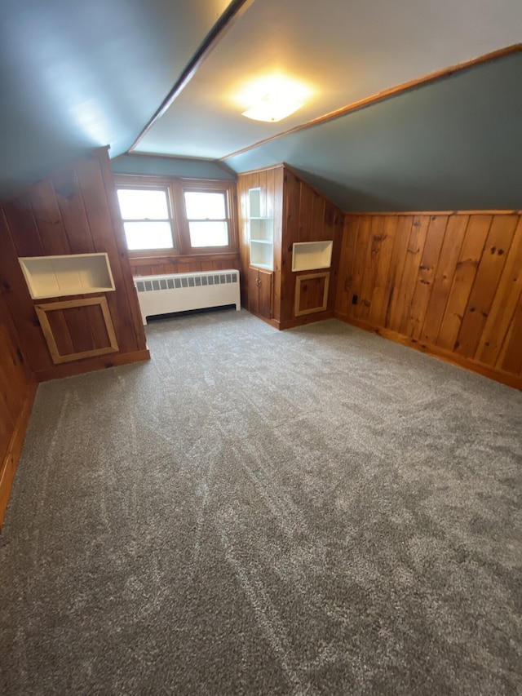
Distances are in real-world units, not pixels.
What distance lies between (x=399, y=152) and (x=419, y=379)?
1.88 meters

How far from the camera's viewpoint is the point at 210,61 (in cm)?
131

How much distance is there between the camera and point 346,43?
1182 mm

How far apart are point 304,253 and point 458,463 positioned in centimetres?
296

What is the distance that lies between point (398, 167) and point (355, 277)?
154 cm

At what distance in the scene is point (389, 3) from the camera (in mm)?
956

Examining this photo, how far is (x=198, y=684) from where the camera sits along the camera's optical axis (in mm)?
900

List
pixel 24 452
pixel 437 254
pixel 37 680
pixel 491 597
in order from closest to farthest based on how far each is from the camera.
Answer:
1. pixel 37 680
2. pixel 491 597
3. pixel 24 452
4. pixel 437 254

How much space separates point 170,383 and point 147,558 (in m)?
1.44

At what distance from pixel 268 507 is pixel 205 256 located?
11.9ft

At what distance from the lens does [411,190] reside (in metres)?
2.55

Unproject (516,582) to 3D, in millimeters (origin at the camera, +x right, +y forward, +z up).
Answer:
(1059, 1153, -973)

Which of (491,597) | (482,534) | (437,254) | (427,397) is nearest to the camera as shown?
(491,597)

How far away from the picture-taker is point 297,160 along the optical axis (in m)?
2.88

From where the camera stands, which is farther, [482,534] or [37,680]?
[482,534]

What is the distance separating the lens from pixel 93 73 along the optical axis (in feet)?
3.40

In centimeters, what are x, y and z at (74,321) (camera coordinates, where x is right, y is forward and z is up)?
(-172, 257, 25)

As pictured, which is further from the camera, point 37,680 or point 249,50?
point 249,50

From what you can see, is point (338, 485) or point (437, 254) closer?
point (338, 485)

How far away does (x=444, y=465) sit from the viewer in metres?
1.69

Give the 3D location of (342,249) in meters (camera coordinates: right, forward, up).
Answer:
(1.12, 3.80, 1.35)

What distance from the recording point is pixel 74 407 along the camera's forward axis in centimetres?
221

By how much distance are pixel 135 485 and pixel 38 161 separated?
82.2 inches
